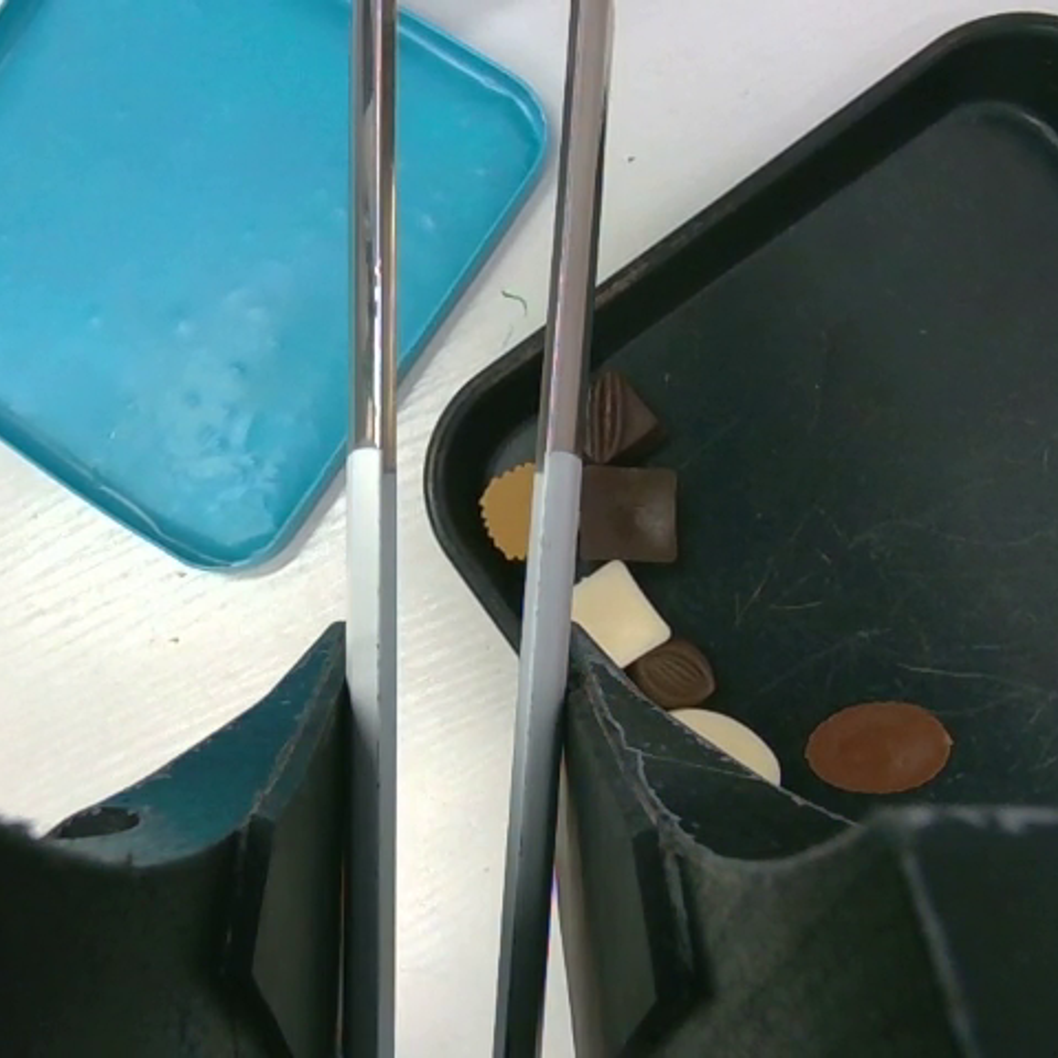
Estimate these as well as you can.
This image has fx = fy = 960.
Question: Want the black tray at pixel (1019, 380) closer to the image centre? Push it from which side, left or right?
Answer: right

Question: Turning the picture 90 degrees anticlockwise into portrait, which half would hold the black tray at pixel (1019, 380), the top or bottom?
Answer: top

